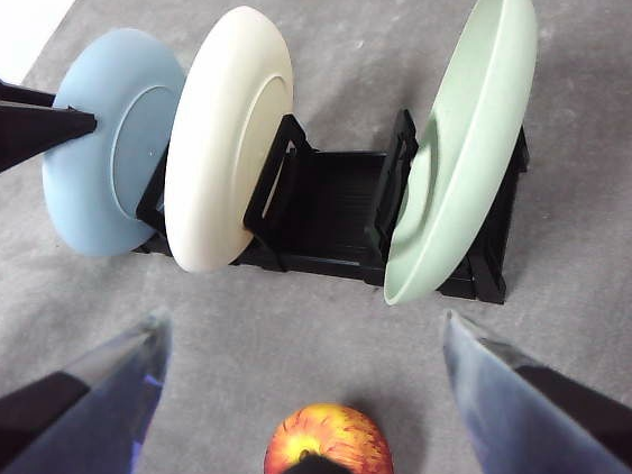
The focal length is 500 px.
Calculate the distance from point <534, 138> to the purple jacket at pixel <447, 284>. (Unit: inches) not in frame
Give a pixel on an apple, and its distance along the optical axis in inches. <328, 449>, 11.1 inches
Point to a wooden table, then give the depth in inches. not found
